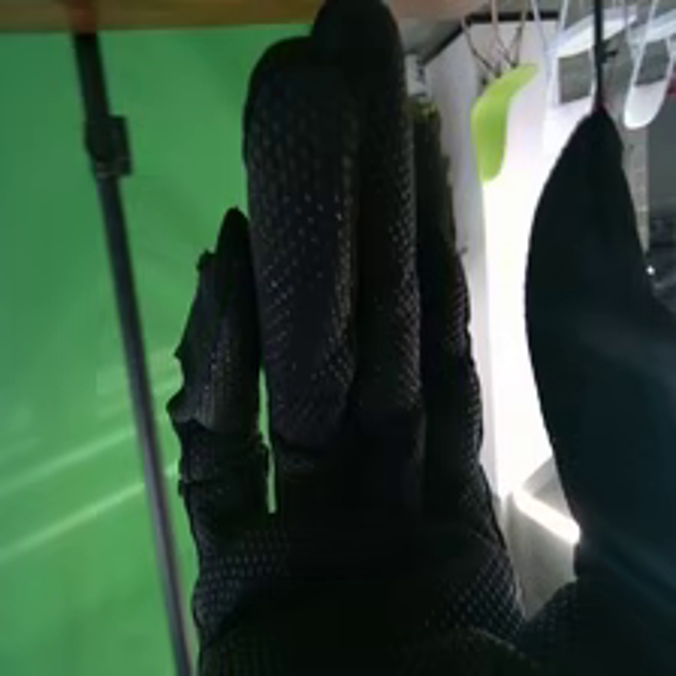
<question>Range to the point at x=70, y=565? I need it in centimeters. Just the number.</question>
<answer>103.3</answer>
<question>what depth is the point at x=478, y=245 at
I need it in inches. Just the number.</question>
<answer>102.9</answer>
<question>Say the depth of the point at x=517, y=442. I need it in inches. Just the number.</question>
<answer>110.7</answer>
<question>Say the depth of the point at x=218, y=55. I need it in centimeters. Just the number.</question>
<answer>106.9</answer>
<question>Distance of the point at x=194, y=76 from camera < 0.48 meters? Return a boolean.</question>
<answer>False</answer>
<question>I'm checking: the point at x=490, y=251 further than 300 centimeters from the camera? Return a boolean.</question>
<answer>False</answer>
